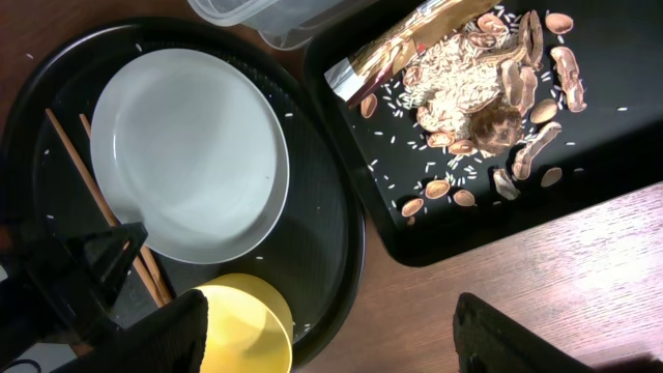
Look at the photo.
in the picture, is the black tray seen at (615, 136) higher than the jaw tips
yes
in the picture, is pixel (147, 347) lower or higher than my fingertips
lower
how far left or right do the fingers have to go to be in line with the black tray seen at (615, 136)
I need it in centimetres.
right by 21.1 cm
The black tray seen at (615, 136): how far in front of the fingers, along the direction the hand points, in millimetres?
169 mm
